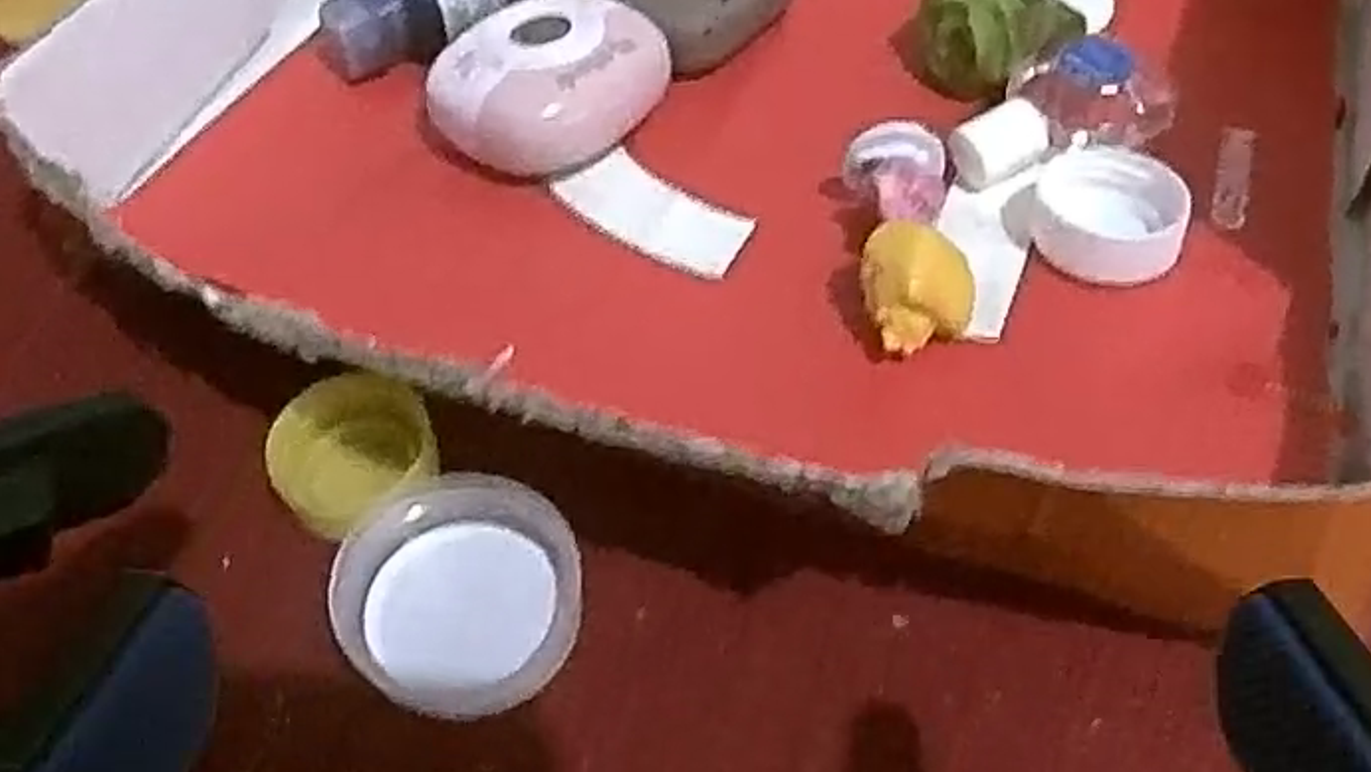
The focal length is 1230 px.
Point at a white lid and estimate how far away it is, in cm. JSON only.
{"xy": [459, 588], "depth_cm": 19.5}
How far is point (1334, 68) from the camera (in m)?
0.279
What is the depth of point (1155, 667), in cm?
18.1
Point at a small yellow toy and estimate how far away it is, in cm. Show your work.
Location: (921, 292)
Endpoints: (893, 222), (938, 337)
Apparent size = √((938 − 893)² + (337 − 222)²) = 123 px
Physical size ≈ 2.2 cm
Distance = focal length × physical size ÷ apparent size = 1230 × 2.2 ÷ 123 = 22.0 cm
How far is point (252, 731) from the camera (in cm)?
17.9
